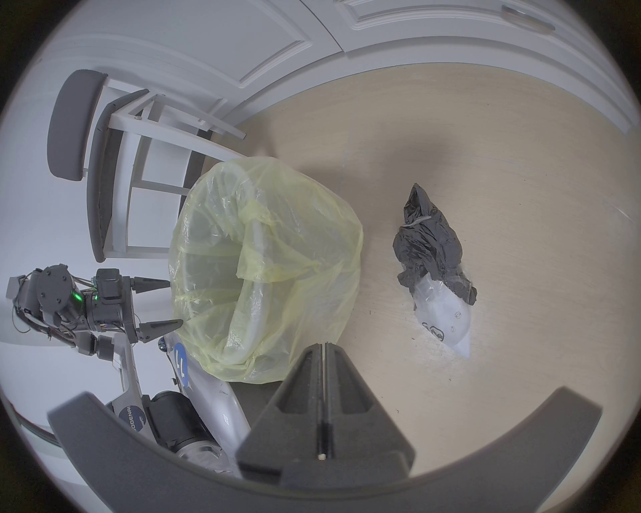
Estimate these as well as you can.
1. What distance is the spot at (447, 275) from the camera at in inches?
7.0 inches
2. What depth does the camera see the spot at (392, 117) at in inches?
11.0 inches
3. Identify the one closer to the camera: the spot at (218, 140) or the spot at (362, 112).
The spot at (362, 112)
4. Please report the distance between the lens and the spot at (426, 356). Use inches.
9.8 inches
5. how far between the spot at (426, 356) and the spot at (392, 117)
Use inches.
18.2 inches
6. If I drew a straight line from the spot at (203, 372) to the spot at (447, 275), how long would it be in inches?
16.0 inches
